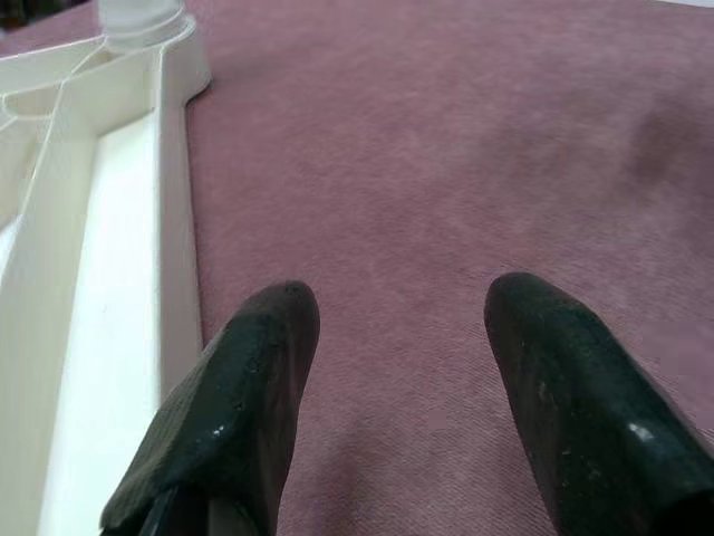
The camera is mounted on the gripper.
I'd like the distance from the camera to the leg socket at [143, 17]. Measure in cm.
Answer: 25.5 cm
depth of the point at [356, 254]
Measure in cm.
Answer: 20.6 cm
The point at [334, 231] is how far from the camera, in cm?
Answer: 21.7 cm
Is the point at [682, 295] set back farther from the camera than the point at [160, 356]?
Answer: Yes
Estimate the camera's range to the point at [16, 335]. Measure in cm.
Answer: 16.7 cm
